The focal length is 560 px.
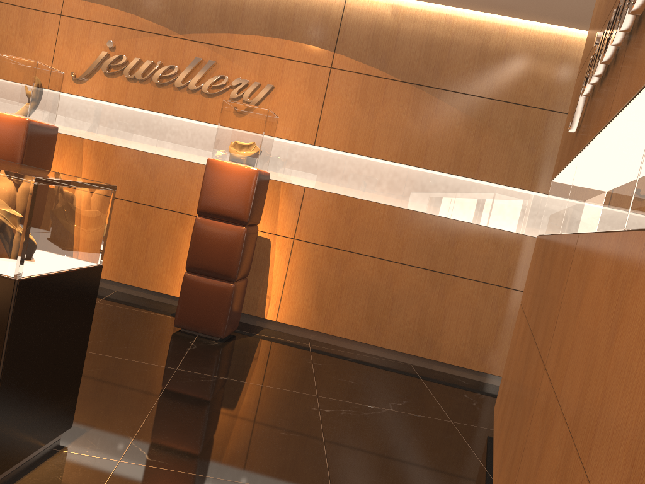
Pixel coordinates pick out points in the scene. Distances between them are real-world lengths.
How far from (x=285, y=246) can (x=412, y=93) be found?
1.88 m

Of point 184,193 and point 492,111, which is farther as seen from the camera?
point 184,193

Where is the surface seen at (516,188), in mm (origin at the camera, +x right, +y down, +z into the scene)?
(1792, -497, 5152)

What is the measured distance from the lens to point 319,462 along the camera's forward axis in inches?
117

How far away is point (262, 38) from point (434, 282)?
9.36 ft

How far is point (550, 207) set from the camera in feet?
11.8

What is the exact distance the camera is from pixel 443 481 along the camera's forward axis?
3.07 meters

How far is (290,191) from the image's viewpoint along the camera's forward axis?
540 centimetres

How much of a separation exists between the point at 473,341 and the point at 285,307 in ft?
5.96

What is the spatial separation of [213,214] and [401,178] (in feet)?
5.92

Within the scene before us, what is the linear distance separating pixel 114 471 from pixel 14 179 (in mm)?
1335

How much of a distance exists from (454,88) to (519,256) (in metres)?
1.67

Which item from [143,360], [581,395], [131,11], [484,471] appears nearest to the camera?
[581,395]

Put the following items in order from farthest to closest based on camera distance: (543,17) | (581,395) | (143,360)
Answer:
(543,17) > (143,360) > (581,395)

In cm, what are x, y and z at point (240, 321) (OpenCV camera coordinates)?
(-82, 80, 558)

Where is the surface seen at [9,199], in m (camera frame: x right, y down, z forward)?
(-1.12, -0.15, 2.00)

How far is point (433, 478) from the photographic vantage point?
3.08 m

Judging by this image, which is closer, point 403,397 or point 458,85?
point 403,397

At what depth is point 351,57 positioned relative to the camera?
527cm

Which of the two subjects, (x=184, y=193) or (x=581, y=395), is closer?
(x=581, y=395)

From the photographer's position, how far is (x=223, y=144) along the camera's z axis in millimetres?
4666

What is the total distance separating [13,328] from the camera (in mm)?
2041

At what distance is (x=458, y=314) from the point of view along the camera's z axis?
5268 millimetres
